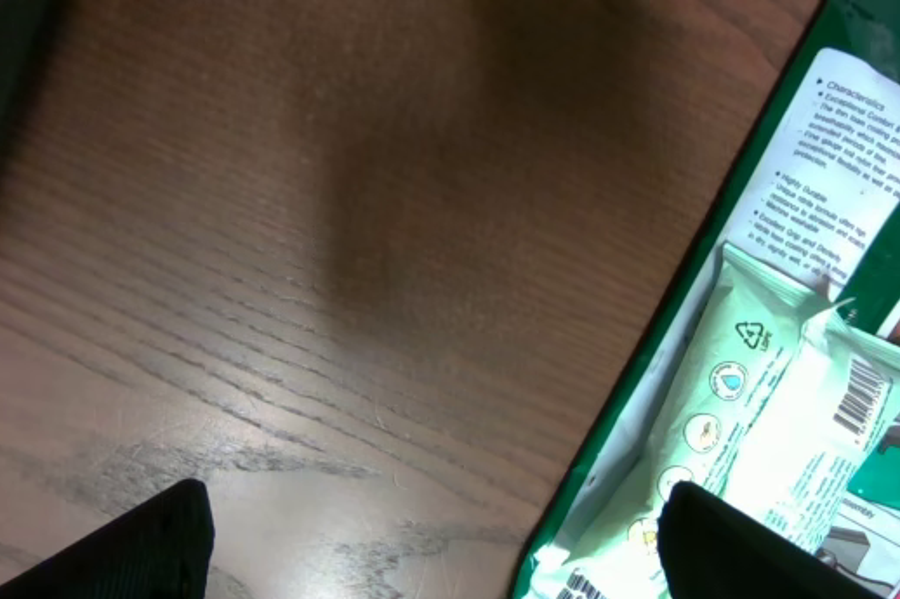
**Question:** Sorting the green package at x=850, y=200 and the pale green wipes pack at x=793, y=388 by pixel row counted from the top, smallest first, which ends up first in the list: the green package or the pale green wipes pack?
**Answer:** the green package

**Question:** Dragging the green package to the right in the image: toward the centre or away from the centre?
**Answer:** away from the centre

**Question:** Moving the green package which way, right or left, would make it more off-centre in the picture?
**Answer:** right

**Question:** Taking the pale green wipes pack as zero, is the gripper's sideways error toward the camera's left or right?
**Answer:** left

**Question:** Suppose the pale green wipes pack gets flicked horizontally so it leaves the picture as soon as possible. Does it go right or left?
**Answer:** right

